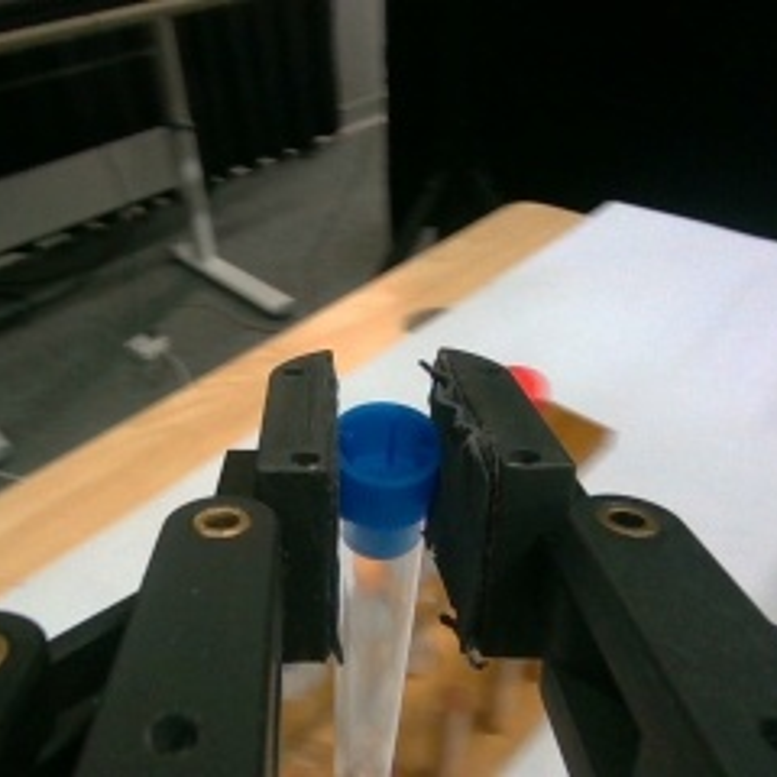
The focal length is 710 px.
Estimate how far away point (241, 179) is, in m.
2.491
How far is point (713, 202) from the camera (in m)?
1.064
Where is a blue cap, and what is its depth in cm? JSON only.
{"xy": [390, 448], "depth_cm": 9.1}
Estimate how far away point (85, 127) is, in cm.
193.7
